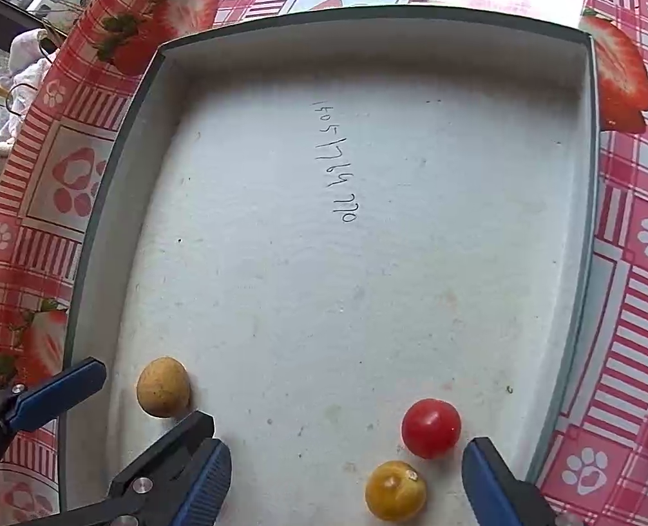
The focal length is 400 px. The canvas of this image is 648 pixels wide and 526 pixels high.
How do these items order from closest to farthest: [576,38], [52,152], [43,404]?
[576,38] < [43,404] < [52,152]

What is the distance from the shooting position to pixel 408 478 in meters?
0.113

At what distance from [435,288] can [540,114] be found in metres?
0.084

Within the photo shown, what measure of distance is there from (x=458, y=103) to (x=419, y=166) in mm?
34

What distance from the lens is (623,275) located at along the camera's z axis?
0.116 metres

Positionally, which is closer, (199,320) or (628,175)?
(628,175)

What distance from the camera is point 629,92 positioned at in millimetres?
126

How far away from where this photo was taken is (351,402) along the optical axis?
139 mm

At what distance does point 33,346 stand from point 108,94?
0.168 meters

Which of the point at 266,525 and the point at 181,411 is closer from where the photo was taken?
the point at 266,525

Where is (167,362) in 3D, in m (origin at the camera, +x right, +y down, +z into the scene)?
(-0.069, 0.041, 0.160)

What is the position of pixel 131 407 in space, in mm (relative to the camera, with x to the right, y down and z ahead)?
(-104, 71, 182)

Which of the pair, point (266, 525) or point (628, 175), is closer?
point (628, 175)

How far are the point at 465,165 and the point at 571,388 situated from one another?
3.57 inches

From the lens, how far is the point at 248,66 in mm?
189

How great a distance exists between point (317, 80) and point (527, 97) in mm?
93

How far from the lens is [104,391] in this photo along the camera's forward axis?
18.7 centimetres

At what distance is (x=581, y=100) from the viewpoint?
0.118 metres

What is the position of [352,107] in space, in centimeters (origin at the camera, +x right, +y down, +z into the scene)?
(1.1, -6.8, 16.4)

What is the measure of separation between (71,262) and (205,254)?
0.108 m

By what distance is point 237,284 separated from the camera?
16.8cm

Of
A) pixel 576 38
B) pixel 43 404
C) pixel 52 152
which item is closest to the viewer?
pixel 576 38

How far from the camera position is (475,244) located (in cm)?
13.5
